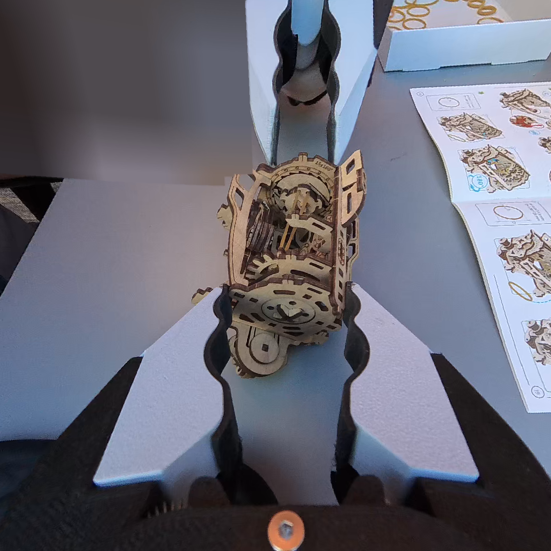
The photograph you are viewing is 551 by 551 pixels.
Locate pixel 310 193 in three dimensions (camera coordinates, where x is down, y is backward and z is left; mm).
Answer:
(-39, -161, -18)

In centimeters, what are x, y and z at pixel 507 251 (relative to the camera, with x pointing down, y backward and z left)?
(-1.4, -20.1, -15.3)

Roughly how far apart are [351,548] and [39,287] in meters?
0.25

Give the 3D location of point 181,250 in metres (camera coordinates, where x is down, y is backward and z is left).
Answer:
(-0.015, -0.230, 0.065)

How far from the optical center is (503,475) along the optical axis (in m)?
0.06

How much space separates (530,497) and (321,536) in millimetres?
40

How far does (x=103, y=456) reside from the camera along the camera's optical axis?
6.3 centimetres

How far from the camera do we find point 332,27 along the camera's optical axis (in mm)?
189

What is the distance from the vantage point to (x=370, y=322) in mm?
102

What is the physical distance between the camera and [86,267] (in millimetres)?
228

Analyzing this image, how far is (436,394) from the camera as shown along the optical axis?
7.3cm

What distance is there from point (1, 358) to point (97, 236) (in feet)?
0.33

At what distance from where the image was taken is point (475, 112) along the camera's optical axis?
0.29 metres

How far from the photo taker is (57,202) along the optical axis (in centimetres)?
26.8

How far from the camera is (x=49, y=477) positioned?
0.06m

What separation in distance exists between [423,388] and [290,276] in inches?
2.49

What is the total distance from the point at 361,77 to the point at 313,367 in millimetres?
160
